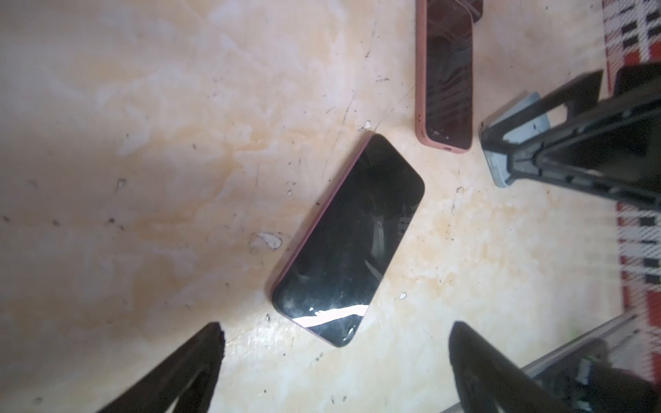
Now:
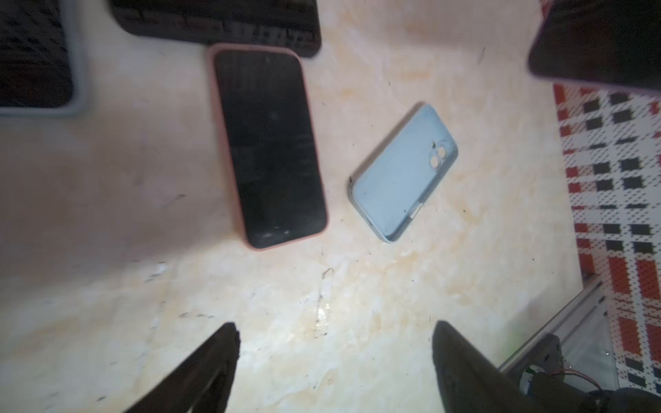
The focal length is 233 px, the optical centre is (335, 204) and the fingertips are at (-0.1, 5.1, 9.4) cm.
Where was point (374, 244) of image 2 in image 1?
[490, 184]
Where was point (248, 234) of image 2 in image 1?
[425, 124]
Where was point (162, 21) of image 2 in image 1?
out of view
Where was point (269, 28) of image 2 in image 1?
out of view
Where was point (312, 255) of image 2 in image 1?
[452, 169]
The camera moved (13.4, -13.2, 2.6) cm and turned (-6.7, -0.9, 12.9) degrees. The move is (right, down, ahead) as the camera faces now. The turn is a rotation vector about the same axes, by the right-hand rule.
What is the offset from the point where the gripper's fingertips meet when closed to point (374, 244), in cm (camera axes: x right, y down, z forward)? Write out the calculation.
Match in image 1: (490, 184)
Lens distortion: small
Without the rotation = (490, 184) rotated by (6.7, 0.9, -12.9) degrees = (488, 120)
Disparity in y = 120 − 244 = -124 px
Pixels from centre = 120 − 204 = -84 px
Depth = (focal length × move down − pixels from centre × move ahead) / disparity = (233 × (-13.2) − (-84) × 2.6) / (-124) = (-3075.6 − (-218.4)) / (-124) = -2857.2 / (-124) = 23.0 cm
Right of the camera ≈ 3.9 cm
Down from the camera ≈ 3.8 cm
From the fingertips = (right, down, depth) − fingertips = (3.9, 3.8, 23.0) − (-0.1, 5.1, 9.4) = (4.0, -1.3, 13.6) cm
Between the fingers? no
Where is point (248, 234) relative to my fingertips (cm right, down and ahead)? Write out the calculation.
Match in image 1: (425, 124)
Lens distortion: small
Without the rotation = (425, 124) rotated by (6.7, 0.9, -12.9) degrees = (410, 72)
Disparity in x = 410 − 248 = 162 px
Pixels from centre = 410 − 335 = 75 px
Depth = (focal length × move right − pixels from centre × move ahead) / disparity = (233 × 13.4 − 75 × 2.6) / 162 = (3122.2 − 195) / 162 = 2927.2 / 162 = 18.1 cm
Right of the camera = (x − centre x) × depth / focal length = (248 − 335) × 18.1 / 233 = -6.8 cm
Down from the camera = (y − centre y) × depth / focal length = (234 − 204) × 18.1 / 233 = 2.3 cm
From the fingertips = (right, down, depth) − fingertips = (-6.8, 2.3, 18.1) − (-0.1, 5.1, 9.4) = (-6.7, -2.8, 8.7) cm
Between the fingers? no
